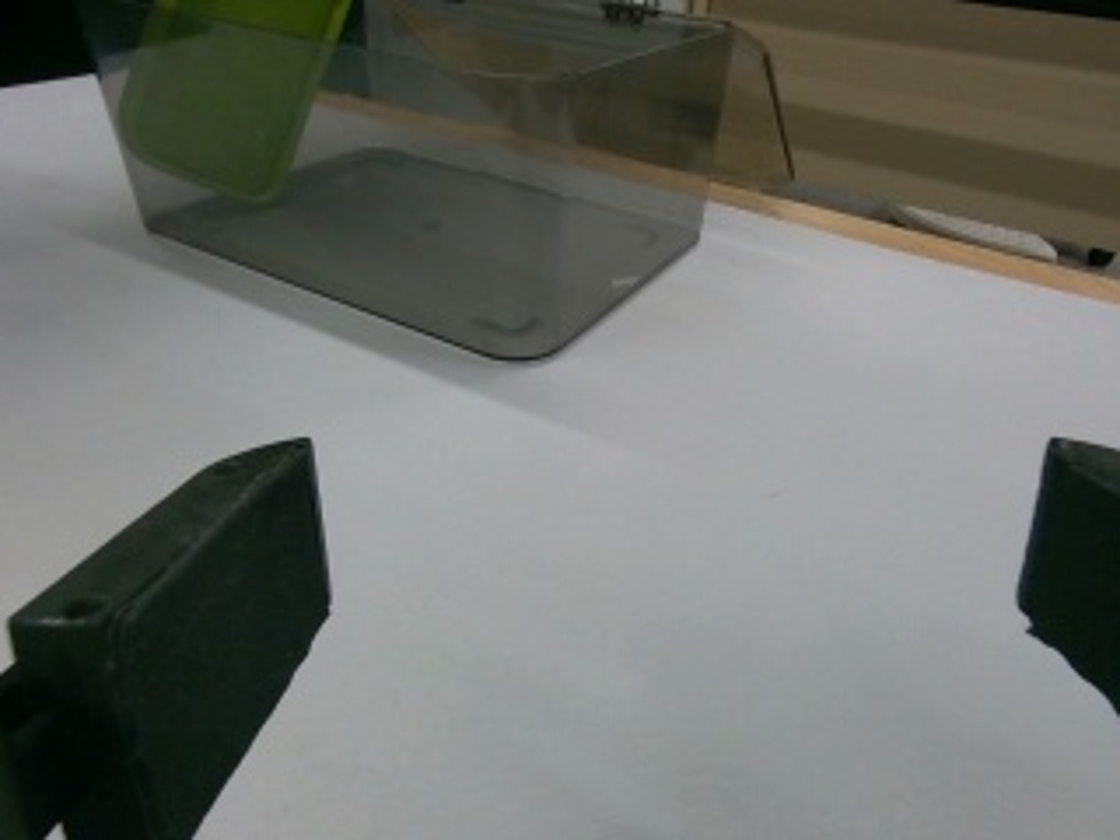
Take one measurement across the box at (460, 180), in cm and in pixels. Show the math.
Real size ≈ 25.0 cm
Edge pixels: (131, 180), (705, 180)
Size in pixels = 705 − 131 = 574 px
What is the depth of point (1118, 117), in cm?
113.5
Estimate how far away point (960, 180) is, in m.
1.301
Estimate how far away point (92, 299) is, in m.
0.293
